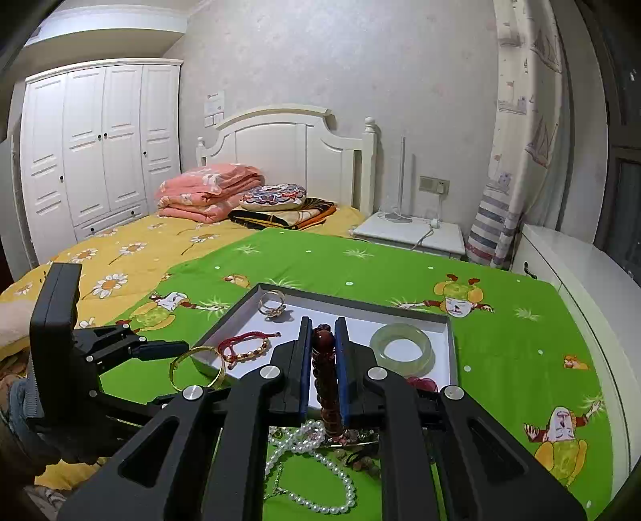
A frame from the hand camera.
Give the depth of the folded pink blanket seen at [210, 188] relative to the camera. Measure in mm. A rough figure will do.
1302mm
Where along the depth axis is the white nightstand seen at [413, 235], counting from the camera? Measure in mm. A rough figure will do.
1094mm
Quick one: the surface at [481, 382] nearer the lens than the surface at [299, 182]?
yes
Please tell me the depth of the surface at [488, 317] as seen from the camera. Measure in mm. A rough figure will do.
332mm
